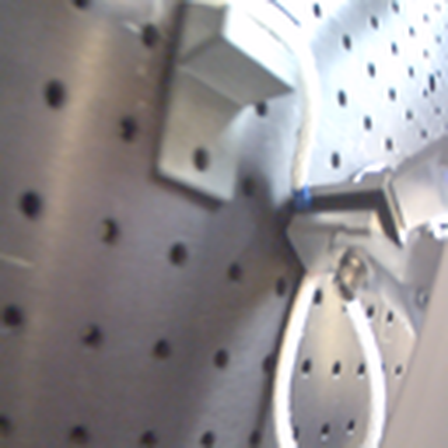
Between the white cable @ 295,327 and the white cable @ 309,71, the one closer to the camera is the white cable @ 309,71.
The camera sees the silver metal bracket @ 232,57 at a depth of 10.3 centimetres.
